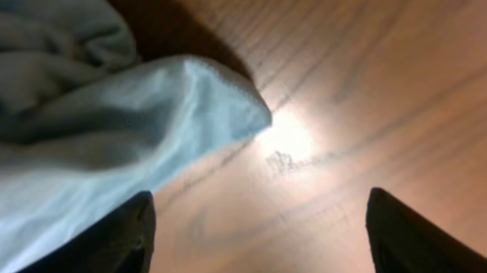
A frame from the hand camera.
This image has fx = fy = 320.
Question: The cloth at (79, 125) relative to the end effector axis, up/down, as seen from the wrist camera? Reply in plain English.
Answer: The cloth at (79, 125) is 0.4cm up.

Question: How far do I need to slide sideways to line up with the cloth at (79, 125)? Reply in plain English.
Answer: Probably 7.8cm to the left.

Question: How much more forward travel do the fingers need to be level with the cloth at (79, 125)? Reply in plain English.
Answer: That'd be 4.8cm.

